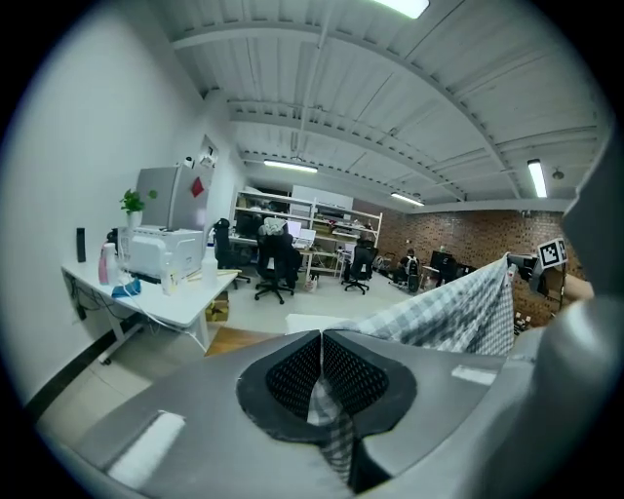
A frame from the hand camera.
Nearer to camera: point <398, 239>, or point <284, 165>? Answer: point <284, 165>
Need depth of point <265, 302> from the camera. I need it in m. Leave out the unit. Answer: 2.01
Point <296, 243> and point <305, 194>: how much farther off is the second one? I need it in m. Leave out the unit. Answer: 2.20
is the camera less than 6 m away from point <247, 219>
Return a boolean. Answer: True
